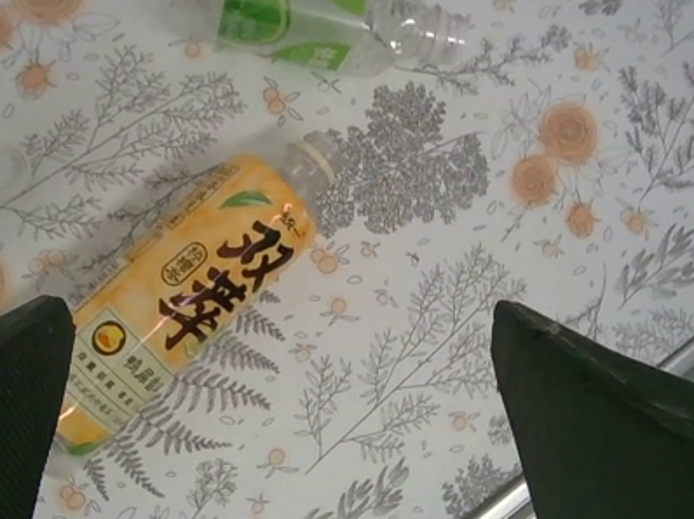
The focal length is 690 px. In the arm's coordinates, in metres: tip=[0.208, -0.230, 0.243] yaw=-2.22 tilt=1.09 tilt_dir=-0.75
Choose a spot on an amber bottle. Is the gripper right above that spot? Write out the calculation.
Amber bottle: at (183, 312)
Going straight down, the gripper lands at: (210, 344)
Offset right in the image: about -0.014 m
Offset up in the image: about 0.013 m
Image right, in the arm's axes = (cos(yaw), sin(yaw)) = (cos(-2.22), sin(-2.22)) = (-0.605, -0.797)
Image up, in the arm's axes = (-sin(yaw), cos(yaw)) = (0.797, -0.605)
Move = offset right * image right + offset up * image up = -0.014 * (-0.605, -0.797) + 0.013 * (0.797, -0.605) = (0.019, 0.003) m
New position = tip + move = (0.208, -0.230) + (0.019, 0.003) = (0.227, -0.227) m
Distance to move = sqrt(0.019^2 + 0.003^2) = 0.019 m
Lined up (within 0.02 m)? 0.019 < 0.02, so yes
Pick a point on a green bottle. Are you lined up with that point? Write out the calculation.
Green bottle: at (297, 2)
Going straight down, the gripper lands at: (210, 344)
Offset right in the image: about 0.039 m
Offset up in the image: about 0.172 m
Image right, in the arm's axes = (cos(yaw), sin(yaw)) = (cos(-2.22), sin(-2.22)) = (-0.605, -0.797)
Image up, in the arm's axes = (-sin(yaw), cos(yaw)) = (0.797, -0.605)
Move = offset right * image right + offset up * image up = 0.039 * (-0.605, -0.797) + 0.172 * (0.797, -0.605) = (0.113, -0.135) m
New position = tip + move = (0.208, -0.230) + (0.113, -0.135) = (0.321, -0.365) m
Distance to move = sqrt(0.113^2 + (-0.135)^2) = 0.176 m
Lined up (within 0.02 m)? 0.176 >= 0.02, so no
